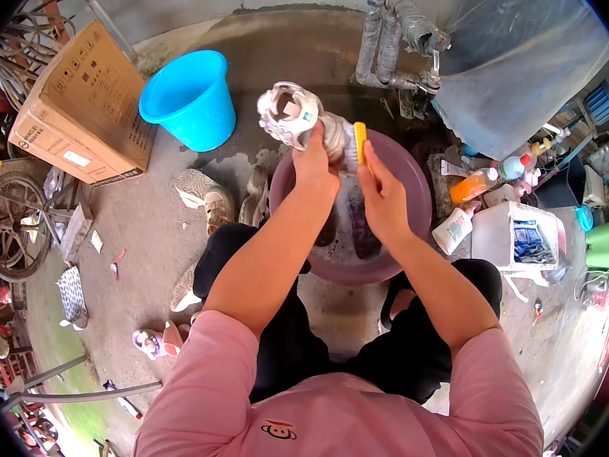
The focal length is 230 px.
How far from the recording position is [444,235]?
539 millimetres

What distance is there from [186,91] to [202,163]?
13.10 inches

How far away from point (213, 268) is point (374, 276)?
449mm

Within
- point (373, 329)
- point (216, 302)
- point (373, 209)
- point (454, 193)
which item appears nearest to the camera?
point (216, 302)

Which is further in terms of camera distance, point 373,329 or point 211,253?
point 373,329

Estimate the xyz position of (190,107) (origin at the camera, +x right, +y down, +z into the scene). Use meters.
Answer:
(-0.339, -0.354, 0.562)

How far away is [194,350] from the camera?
0.188 m

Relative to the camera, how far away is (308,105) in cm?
26.2

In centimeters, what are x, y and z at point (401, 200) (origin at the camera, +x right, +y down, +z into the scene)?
(12.3, -3.5, 27.8)

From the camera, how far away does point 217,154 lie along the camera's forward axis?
2.778ft

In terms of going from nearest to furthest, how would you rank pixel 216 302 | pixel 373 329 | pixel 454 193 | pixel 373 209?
pixel 216 302 → pixel 373 209 → pixel 454 193 → pixel 373 329

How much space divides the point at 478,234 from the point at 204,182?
91.1cm

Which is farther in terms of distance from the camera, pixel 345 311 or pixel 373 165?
pixel 345 311

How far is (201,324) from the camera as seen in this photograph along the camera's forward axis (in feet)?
0.721

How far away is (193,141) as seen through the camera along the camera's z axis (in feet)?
2.470

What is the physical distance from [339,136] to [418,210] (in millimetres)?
414

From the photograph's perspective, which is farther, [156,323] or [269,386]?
[156,323]

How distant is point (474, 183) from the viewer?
1.514 ft

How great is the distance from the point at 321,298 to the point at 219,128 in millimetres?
685

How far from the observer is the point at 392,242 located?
277 mm

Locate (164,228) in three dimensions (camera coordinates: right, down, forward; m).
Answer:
(-0.551, 0.002, 0.799)

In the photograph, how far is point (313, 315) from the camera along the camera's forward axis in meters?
0.730

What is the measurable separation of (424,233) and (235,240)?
513 mm
